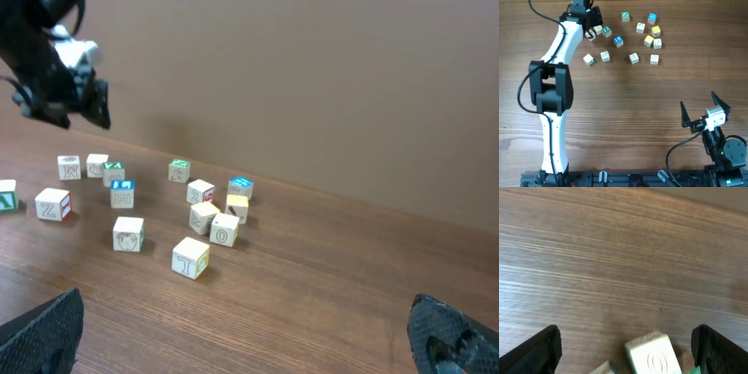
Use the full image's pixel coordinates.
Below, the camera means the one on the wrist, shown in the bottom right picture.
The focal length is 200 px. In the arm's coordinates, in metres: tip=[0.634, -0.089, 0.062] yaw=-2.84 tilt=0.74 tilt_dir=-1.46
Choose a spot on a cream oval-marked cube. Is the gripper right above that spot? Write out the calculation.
Cream oval-marked cube: pixel (652, 355)
Where the gripper would land: (614, 328)
Offset right in the image ≈ 0.021 m
Offset up in the image ≈ -0.015 m
Image right, in the arm's axes = (cos(yaw), sin(yaw)) = (cos(-2.84), sin(-2.84)) = (-0.955, -0.297)
Image up, in the arm's axes = (-sin(yaw), cos(yaw)) = (0.297, -0.955)
Move = offset right · image right + offset up · image up = 0.021 · (-0.955, -0.297) + (-0.015) · (0.297, -0.955) = (-0.025, 0.008) m
Target = tip + move = (0.634, -0.089) + (-0.025, 0.008) = (0.609, -0.081) m
Distance to move = √((-0.025)² + 0.008²) = 0.026 m
Lined up (within 0.02 m)? 0.026 ≥ 0.02, so no
